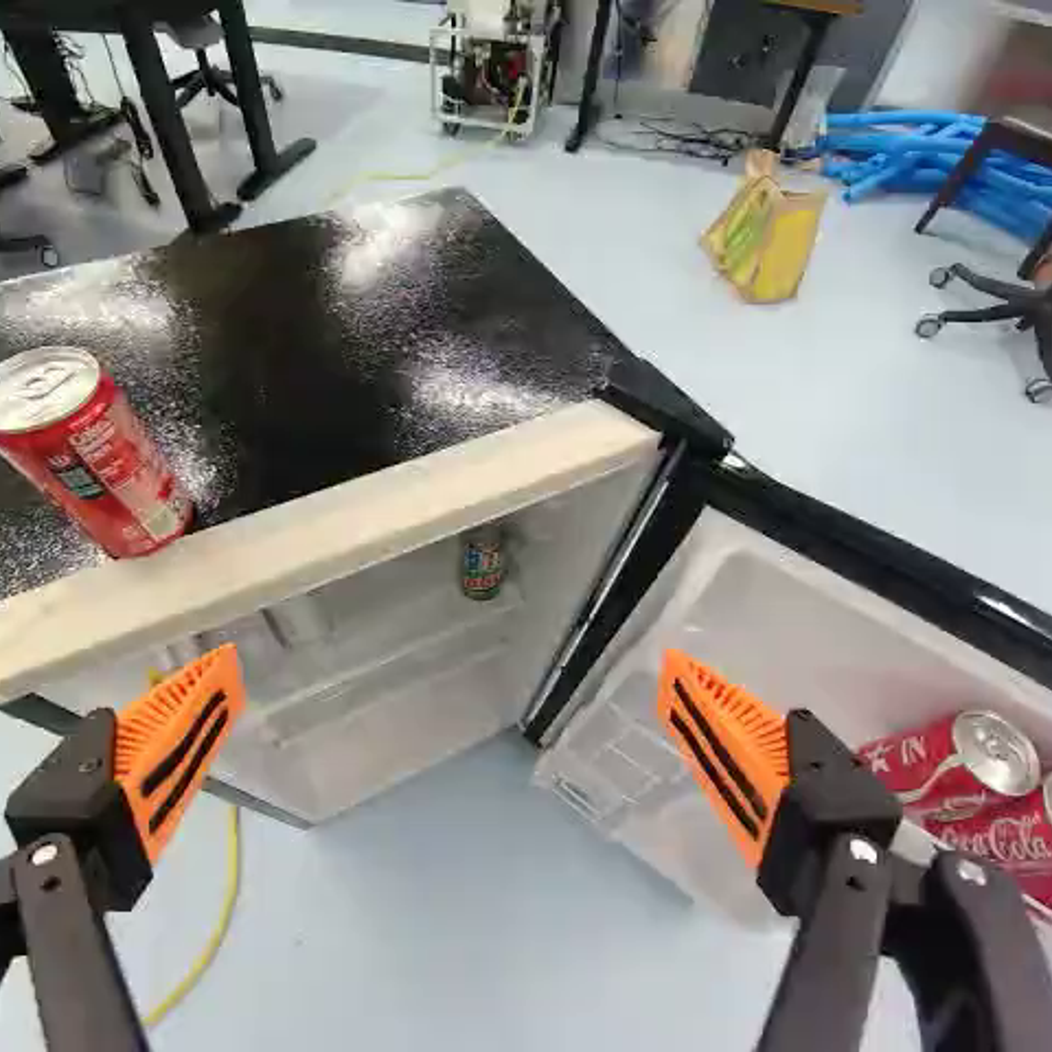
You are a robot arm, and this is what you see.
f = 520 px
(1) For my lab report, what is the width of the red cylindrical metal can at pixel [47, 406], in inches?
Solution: 2.2
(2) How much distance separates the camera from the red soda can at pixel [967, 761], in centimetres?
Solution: 31.9
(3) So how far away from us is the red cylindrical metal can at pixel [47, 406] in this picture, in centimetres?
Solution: 22.6
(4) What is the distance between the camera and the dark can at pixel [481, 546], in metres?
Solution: 0.636
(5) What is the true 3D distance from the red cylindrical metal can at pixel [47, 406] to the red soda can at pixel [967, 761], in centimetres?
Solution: 54.3
